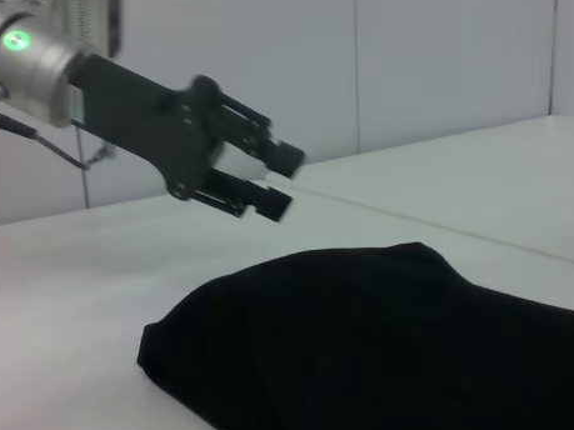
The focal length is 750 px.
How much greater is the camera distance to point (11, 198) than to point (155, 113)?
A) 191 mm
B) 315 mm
B
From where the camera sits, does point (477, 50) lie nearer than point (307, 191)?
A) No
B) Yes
A
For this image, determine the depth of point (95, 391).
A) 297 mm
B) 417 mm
B
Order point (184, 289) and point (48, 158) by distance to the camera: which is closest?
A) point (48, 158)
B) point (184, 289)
B
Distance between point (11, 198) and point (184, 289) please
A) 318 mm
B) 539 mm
A
